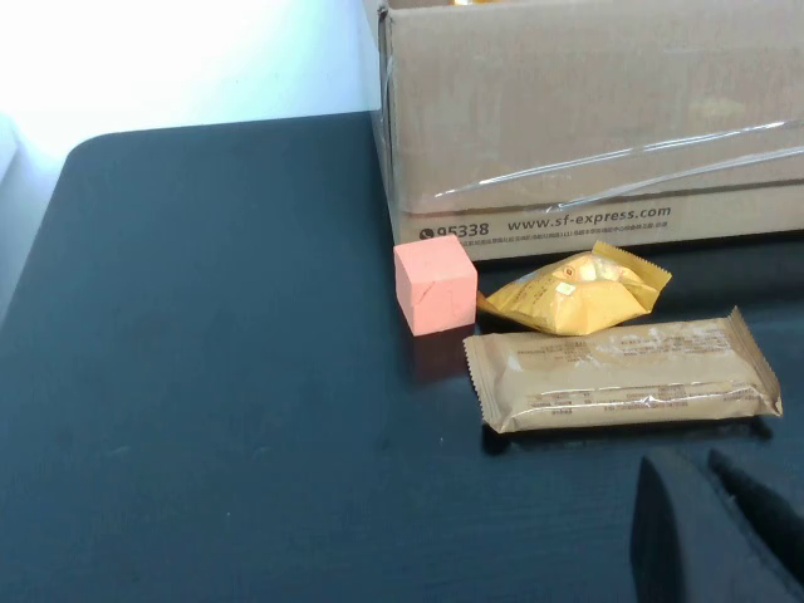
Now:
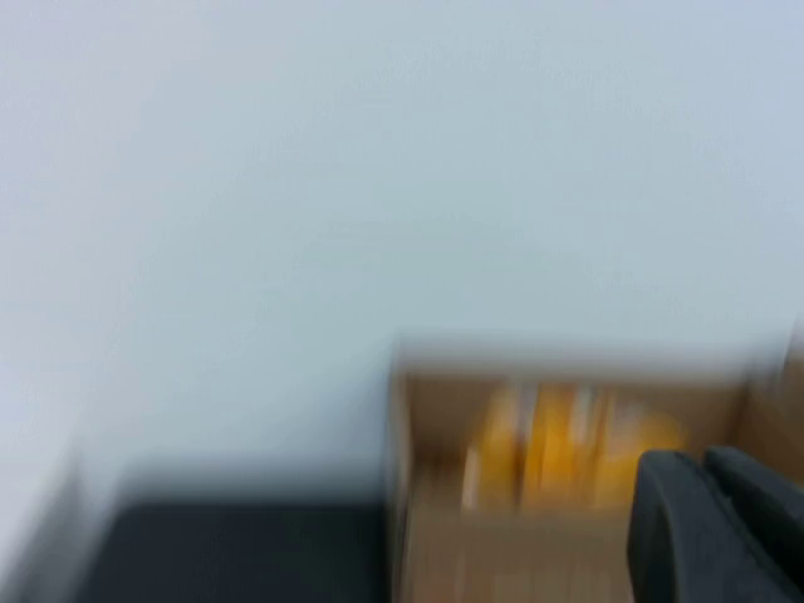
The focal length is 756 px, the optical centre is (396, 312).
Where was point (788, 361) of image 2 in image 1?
out of view
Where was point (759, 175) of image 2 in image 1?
out of view
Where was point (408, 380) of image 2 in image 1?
out of view
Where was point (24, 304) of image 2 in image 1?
out of view
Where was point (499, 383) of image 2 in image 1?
out of view
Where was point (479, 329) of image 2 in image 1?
out of view
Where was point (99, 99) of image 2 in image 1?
out of view
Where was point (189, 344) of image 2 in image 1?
out of view
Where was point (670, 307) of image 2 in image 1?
out of view
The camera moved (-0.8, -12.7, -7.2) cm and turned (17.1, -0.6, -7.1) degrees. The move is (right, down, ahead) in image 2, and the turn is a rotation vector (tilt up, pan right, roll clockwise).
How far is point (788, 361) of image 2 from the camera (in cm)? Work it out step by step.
Same point in image 1: out of view, so can't triangulate
Depth: about 62.7 cm
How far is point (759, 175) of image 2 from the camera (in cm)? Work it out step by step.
Same point in image 1: out of view, so can't triangulate
Depth: about 58.6 cm
